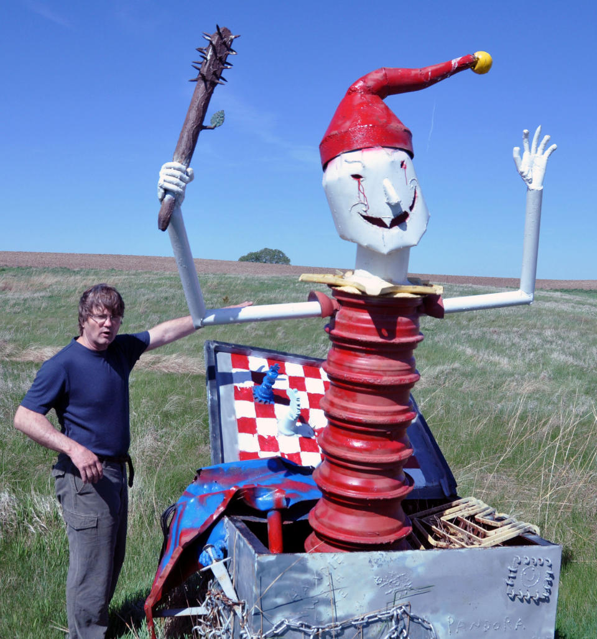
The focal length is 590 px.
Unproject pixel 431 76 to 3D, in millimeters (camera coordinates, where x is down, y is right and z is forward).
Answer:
(-940, 514, 2266)

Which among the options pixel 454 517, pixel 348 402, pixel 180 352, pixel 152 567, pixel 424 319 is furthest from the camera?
pixel 424 319

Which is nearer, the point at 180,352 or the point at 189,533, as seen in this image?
the point at 189,533

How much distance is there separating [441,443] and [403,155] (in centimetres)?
349

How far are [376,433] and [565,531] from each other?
7.22 ft

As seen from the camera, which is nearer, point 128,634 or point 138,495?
point 128,634

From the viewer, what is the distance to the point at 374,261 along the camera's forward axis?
229 centimetres

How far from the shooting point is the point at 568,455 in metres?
4.76

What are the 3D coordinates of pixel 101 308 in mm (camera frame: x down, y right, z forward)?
(-49, -871, 2594)

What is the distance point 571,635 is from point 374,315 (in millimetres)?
1813

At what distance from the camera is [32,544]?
11.3 ft

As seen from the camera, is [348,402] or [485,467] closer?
[348,402]

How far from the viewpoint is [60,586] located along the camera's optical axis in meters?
3.09

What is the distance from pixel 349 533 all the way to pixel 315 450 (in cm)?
102

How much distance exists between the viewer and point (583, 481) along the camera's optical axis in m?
4.17

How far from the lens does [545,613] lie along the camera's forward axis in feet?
7.00

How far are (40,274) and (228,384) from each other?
2443cm

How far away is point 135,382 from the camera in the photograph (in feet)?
23.3

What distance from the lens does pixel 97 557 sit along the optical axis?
2592mm

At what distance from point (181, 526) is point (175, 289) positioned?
17055 millimetres

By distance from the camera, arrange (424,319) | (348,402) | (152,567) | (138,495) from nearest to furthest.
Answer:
(348,402) → (152,567) → (138,495) → (424,319)

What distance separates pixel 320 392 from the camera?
3.46m

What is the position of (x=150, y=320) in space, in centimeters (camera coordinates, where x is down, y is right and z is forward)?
(3, -315, 1255)
